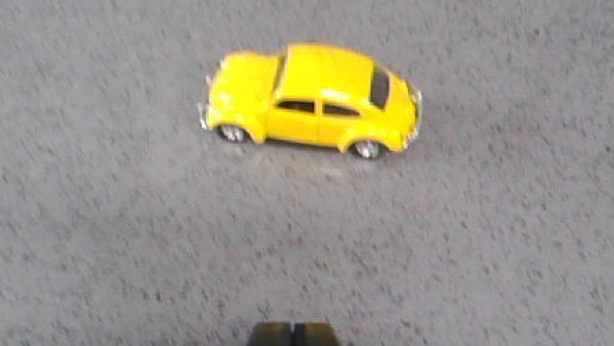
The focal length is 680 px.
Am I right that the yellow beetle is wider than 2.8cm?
yes
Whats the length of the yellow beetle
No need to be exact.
11cm
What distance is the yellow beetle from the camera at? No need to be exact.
32cm
